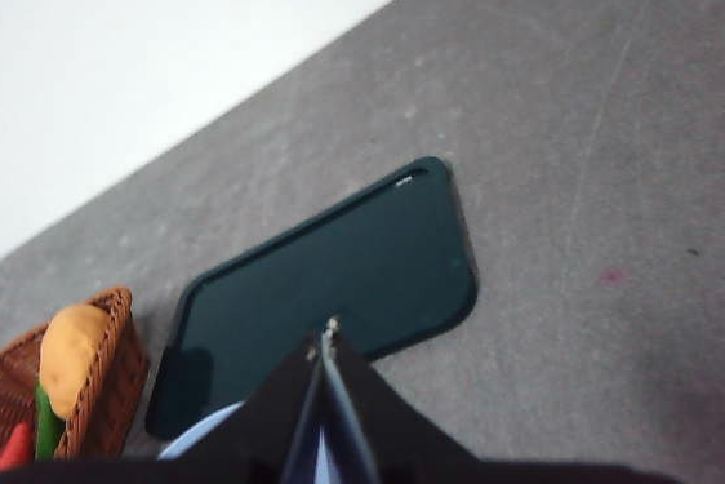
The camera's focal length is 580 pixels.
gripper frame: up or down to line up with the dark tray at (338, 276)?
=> Down.
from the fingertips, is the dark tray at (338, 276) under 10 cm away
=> No.
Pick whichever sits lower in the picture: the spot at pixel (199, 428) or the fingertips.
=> The spot at pixel (199, 428).
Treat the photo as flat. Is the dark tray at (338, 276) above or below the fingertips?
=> Above.
